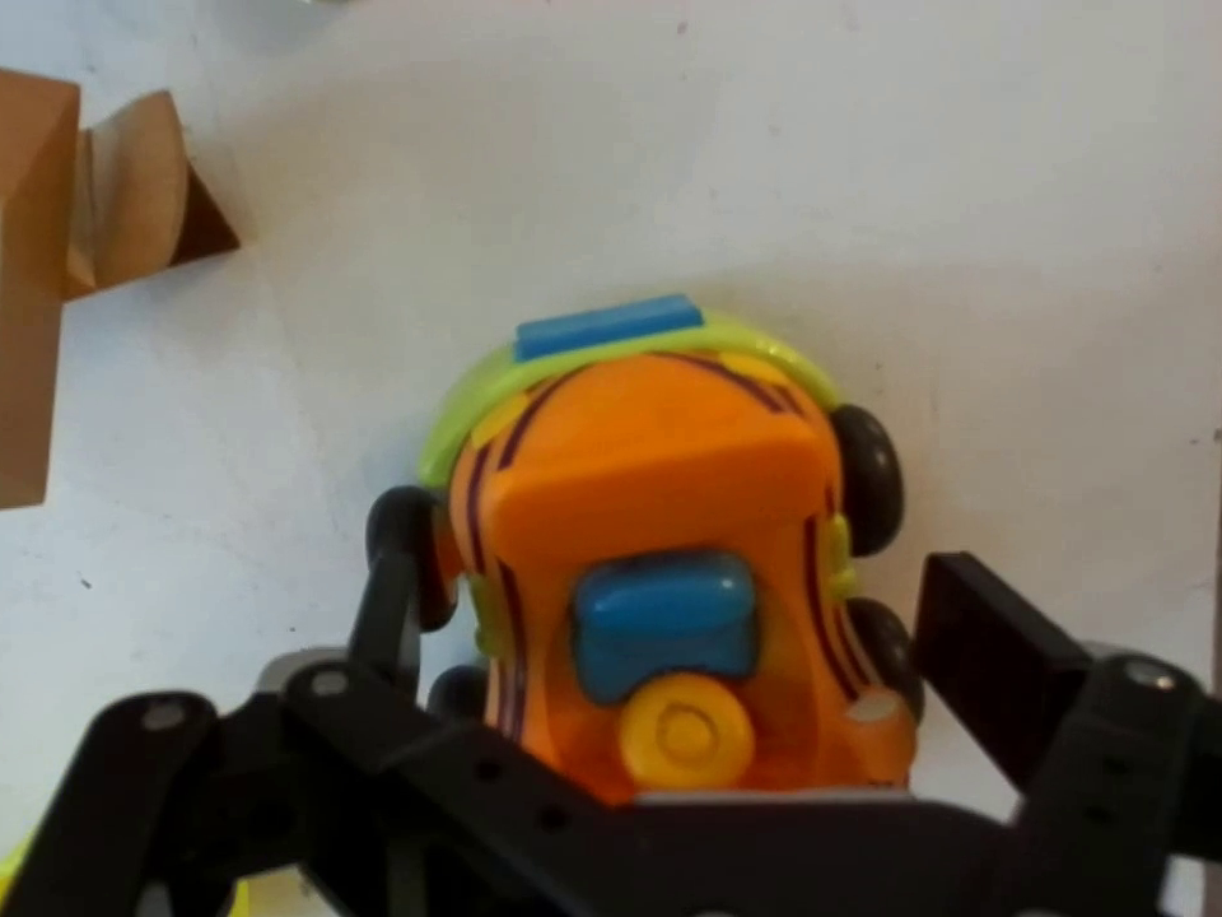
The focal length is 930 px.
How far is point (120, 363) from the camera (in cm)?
18.2
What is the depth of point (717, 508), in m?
0.136
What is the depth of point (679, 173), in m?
0.169
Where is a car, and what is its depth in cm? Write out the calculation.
Pixel: (656, 446)
Opposite edges: (463, 570), (851, 537)
Size in pixels = sqrt((851 - 463)^2 + (570 - 537)^2) = 389 px
Actual size ≈ 6.1 cm
Distance from the camera = focal length * actual size / size in pixels = 930 * 6.1 / 389 = 14.6 cm
